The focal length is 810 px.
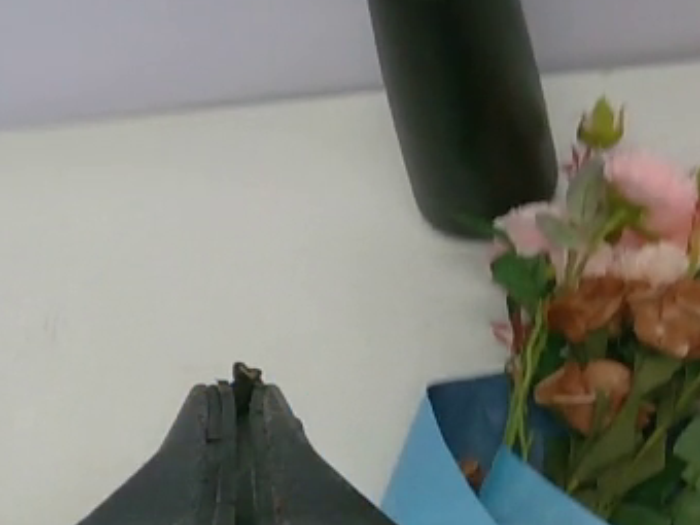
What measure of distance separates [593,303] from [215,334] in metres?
0.278

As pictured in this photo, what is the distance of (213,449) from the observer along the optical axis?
10.4 cm

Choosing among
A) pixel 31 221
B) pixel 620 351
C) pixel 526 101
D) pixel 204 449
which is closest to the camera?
pixel 204 449

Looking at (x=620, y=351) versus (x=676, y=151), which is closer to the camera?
(x=620, y=351)

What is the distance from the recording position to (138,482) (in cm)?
9.2

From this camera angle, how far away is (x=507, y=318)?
1.765 ft

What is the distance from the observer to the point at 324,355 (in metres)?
0.566

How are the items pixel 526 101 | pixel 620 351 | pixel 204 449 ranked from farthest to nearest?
pixel 526 101 → pixel 620 351 → pixel 204 449

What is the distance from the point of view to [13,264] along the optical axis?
2.333ft

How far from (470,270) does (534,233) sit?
7.1cm

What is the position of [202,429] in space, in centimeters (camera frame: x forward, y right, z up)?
(11.2, -2.1, -2.4)

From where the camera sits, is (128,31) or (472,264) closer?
(472,264)

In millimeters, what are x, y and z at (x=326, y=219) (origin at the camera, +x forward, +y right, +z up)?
(630, -20, 33)

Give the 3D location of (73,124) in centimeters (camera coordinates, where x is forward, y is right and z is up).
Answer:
(79.0, -28.0, 13.9)

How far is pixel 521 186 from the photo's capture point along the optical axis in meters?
0.531

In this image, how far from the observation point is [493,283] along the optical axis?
0.559 m

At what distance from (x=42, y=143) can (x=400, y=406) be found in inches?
19.08

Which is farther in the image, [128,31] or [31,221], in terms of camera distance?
[31,221]

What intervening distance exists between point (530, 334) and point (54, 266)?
42.5 centimetres

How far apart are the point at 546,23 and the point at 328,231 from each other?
0.704ft

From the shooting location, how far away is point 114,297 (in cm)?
65.4

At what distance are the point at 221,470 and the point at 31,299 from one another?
64.2 cm

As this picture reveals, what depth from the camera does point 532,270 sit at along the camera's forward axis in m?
0.499
